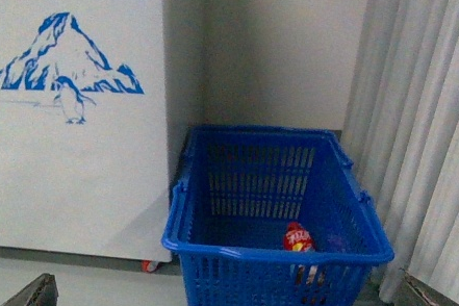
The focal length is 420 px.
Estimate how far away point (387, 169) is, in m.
0.81
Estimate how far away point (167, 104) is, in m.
0.68
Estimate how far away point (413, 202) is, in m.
0.70
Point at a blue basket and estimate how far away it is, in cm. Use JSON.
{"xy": [262, 301], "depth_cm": 70.2}
